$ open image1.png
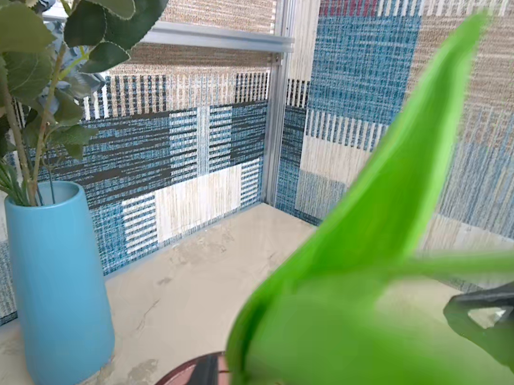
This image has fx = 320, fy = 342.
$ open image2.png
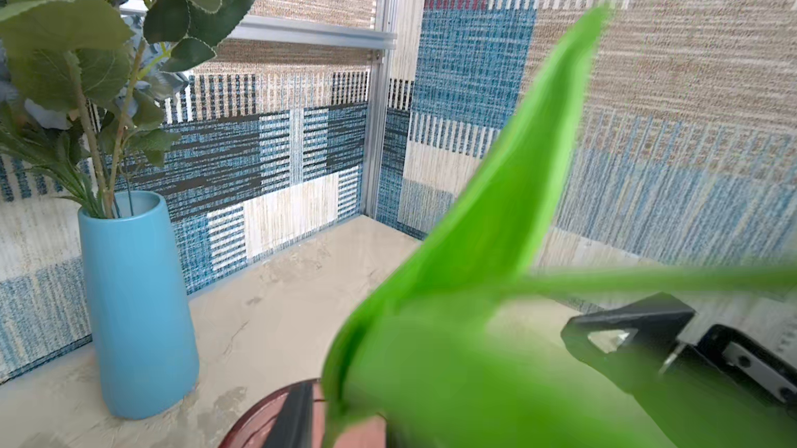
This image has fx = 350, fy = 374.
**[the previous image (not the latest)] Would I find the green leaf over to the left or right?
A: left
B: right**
A: left

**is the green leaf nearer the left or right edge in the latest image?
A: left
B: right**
A: left

